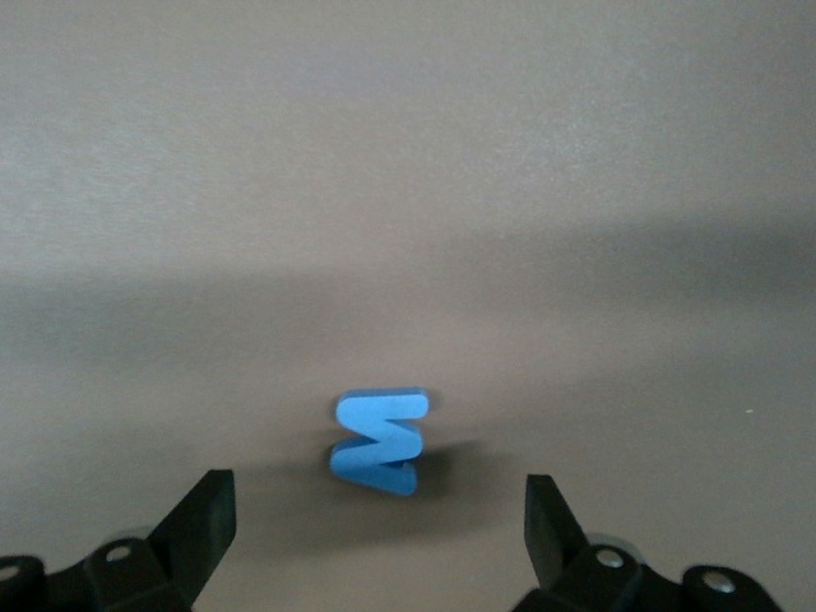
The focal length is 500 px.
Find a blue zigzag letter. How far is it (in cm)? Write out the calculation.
Pixel: (372, 459)
Edge pixels: (371, 485), (385, 389)
Apparent span = sqrt((385 - 371)**2 + (485 - 389)**2) = 97 px
Physical span ~ 3.6 cm
Distance = focal length * physical span / apparent span = 500 * 3.6 / 97 = 18.6 cm
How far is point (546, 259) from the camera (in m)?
0.172
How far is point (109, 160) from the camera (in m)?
0.160
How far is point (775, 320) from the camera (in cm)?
17.9
